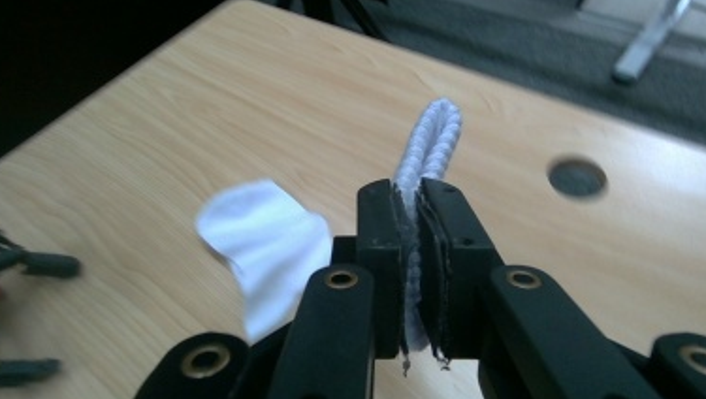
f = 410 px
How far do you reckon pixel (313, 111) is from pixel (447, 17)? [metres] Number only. 1.291
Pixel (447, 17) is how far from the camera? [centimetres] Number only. 152.5
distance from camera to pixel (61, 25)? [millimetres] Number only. 801
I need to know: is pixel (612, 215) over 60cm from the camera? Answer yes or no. No
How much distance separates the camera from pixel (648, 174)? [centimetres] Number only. 34.5
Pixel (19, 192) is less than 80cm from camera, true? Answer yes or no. Yes
